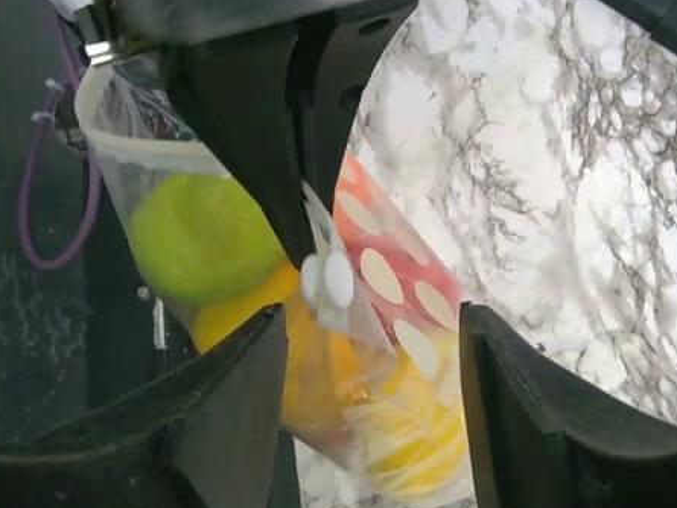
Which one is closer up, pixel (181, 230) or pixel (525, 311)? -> Pixel (181, 230).
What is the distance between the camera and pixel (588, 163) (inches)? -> 20.9in.
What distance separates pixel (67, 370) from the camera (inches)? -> 19.8in.
